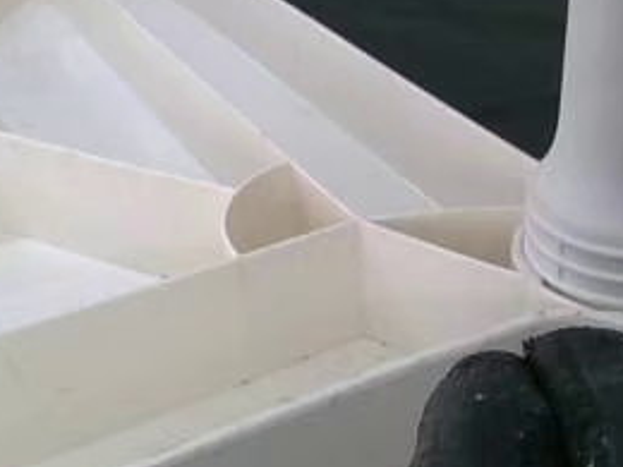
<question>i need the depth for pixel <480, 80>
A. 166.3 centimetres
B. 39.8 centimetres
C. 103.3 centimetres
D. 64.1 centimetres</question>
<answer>B.</answer>
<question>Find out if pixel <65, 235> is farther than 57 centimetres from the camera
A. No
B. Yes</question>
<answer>A.</answer>
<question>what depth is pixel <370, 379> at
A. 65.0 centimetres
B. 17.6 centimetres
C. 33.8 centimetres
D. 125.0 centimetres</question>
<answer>B.</answer>
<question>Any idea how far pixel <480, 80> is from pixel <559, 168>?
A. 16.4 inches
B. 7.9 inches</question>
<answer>B.</answer>
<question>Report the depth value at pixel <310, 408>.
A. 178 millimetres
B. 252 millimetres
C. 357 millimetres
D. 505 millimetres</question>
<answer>A.</answer>
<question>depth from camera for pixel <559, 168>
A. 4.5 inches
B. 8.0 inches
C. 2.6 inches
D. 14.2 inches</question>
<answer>B.</answer>
